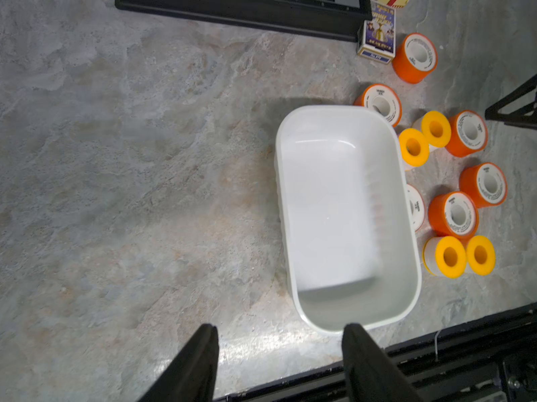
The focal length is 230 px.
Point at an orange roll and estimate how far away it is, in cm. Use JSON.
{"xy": [415, 59], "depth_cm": 37.5}
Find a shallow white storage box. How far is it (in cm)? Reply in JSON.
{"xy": [348, 233], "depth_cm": 32.2}
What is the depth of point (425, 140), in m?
0.354
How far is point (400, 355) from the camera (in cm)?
32.7
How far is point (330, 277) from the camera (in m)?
0.308
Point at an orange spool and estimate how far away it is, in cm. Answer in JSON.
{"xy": [453, 216], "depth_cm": 36.8}
